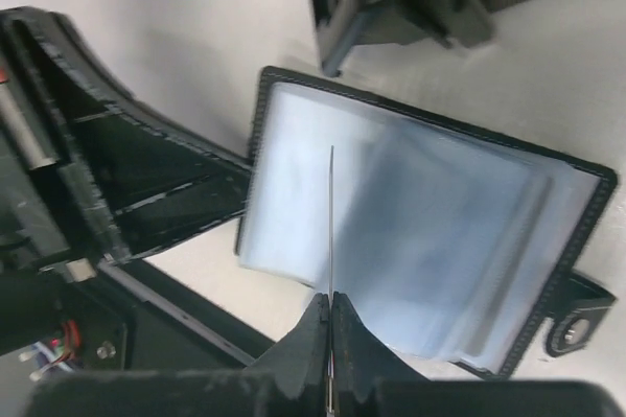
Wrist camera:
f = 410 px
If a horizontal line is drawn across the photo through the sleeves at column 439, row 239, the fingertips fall below it.
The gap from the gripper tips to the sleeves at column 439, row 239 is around 2.5 inches.
